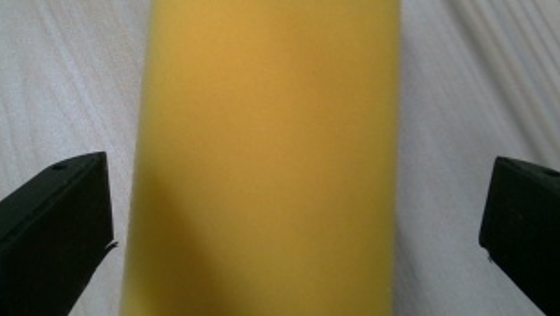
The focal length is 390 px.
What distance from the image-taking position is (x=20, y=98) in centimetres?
13.2

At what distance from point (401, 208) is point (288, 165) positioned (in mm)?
53

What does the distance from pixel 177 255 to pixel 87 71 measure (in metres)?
0.078

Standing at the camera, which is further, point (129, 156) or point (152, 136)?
point (129, 156)

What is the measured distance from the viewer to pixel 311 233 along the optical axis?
103mm

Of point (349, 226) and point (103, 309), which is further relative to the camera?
point (103, 309)

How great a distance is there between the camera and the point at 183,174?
10.1cm

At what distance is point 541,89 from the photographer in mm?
140

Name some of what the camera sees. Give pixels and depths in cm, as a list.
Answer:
- yellow sponge block (266, 165): 10.3 cm

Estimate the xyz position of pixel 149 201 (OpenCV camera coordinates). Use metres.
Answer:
(-0.034, 0.011, 0.100)

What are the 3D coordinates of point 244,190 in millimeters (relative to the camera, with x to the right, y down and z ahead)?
(-9, 8, 102)

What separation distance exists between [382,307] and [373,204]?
0.086ft

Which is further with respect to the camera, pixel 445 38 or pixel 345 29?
pixel 445 38

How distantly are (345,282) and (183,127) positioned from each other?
0.190 ft

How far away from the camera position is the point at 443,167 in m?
0.137

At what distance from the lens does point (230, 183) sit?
0.335 ft

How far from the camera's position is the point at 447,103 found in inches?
5.46

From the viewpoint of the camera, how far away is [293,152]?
0.103 metres
